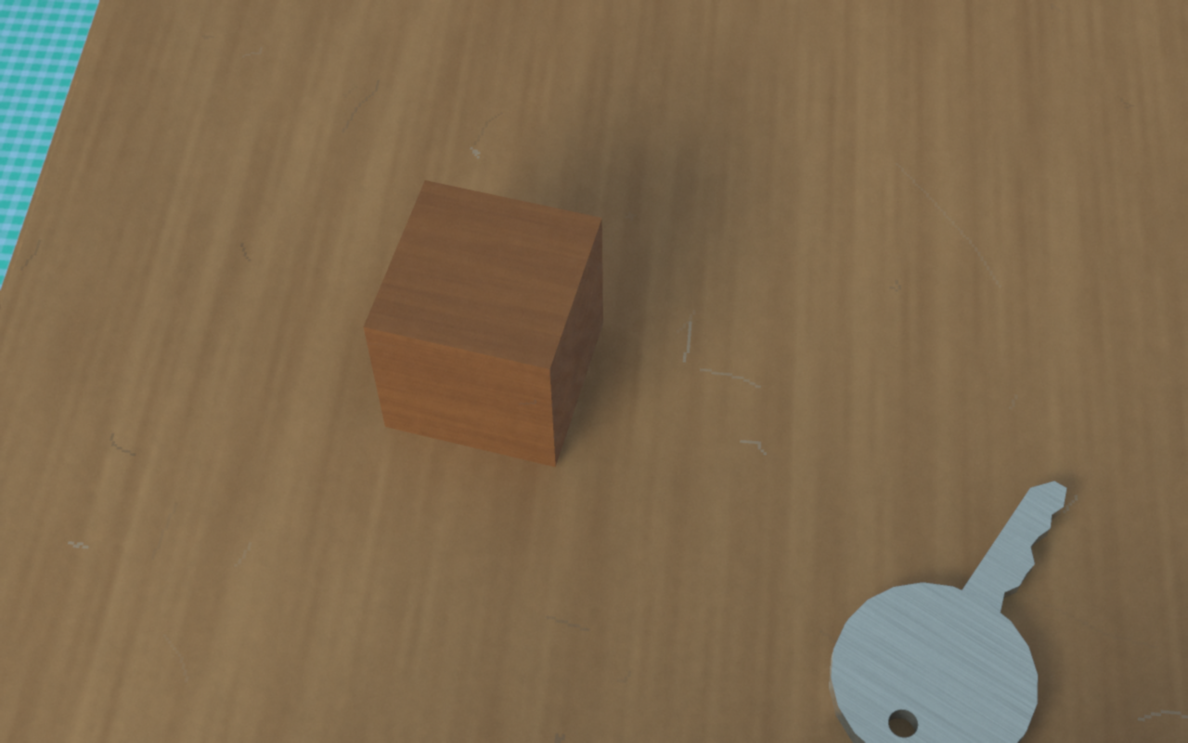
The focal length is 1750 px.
[request] Seen from the camera, which is farther off, the spot at pixel (x=559, y=304) or the spot at pixel (x=83, y=171)?
[reply] the spot at pixel (x=83, y=171)
[request] Seen from the camera, which is farther off, the spot at pixel (x=185, y=188) or the spot at pixel (x=579, y=699)?
[reply] the spot at pixel (x=185, y=188)
[request] how far is it the key at (x=946, y=648) to the spot at pixel (x=579, y=699)
[reply] 5.0 centimeters
[request] What's the straight distance from the spot at pixel (x=545, y=348) over to the spot at pixel (x=185, y=188)?
[reply] 8.3 centimeters
